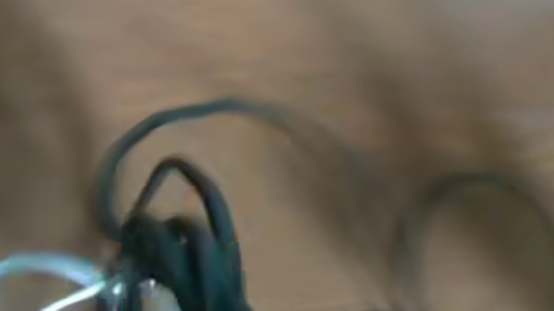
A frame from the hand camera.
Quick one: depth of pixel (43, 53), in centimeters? about 26.3 cm
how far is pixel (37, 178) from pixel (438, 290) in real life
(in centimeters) about 27.2 cm
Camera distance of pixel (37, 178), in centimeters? about 24.8 cm
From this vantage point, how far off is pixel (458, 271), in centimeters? about 41.0 cm
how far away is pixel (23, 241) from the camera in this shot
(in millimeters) about 239 mm
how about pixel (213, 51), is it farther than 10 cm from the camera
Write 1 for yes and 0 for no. 1
